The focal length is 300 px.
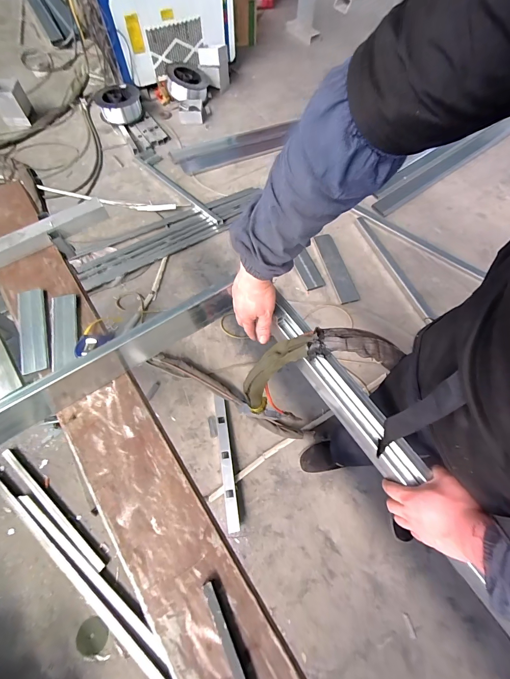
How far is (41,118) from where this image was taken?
2053 millimetres

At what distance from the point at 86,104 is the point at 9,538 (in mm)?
2509

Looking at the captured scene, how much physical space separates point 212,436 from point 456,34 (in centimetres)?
118.3

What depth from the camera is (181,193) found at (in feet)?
5.67

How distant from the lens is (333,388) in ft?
1.73

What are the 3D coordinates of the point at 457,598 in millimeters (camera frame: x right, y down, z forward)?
(657, 839, 948)

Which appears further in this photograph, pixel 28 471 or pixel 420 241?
pixel 420 241

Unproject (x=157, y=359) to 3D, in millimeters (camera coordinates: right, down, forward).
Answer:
(-421, 87, 1304)

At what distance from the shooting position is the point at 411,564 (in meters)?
1.02

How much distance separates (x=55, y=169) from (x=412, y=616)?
272.8 cm

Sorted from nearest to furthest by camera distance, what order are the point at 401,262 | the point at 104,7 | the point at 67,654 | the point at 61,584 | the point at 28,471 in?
1. the point at 67,654
2. the point at 61,584
3. the point at 28,471
4. the point at 401,262
5. the point at 104,7

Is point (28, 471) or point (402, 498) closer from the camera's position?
point (402, 498)

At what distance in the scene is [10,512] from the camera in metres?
1.09

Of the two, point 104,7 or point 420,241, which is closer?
point 420,241

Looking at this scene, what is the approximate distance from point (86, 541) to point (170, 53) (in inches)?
109.08

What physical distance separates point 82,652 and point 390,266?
6.211 ft

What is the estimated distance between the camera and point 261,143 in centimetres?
195.5

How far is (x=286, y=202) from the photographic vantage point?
375 millimetres

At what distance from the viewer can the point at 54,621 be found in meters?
0.94

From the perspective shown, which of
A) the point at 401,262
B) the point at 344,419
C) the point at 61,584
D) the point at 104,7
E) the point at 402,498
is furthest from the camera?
the point at 104,7

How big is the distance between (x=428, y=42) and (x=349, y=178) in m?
0.13

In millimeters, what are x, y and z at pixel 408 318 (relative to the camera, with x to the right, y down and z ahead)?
(735, -101, 1417)

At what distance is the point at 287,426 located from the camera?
118.2cm
